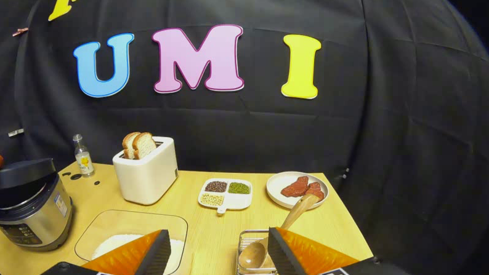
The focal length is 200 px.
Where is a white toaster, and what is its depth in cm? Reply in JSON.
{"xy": [145, 175], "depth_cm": 52.1}
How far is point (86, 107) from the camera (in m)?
0.778
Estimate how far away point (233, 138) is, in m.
0.828
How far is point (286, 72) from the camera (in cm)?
72.9
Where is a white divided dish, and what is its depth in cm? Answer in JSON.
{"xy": [236, 200], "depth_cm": 55.9}
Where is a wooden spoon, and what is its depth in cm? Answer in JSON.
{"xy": [252, 259], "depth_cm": 28.3}
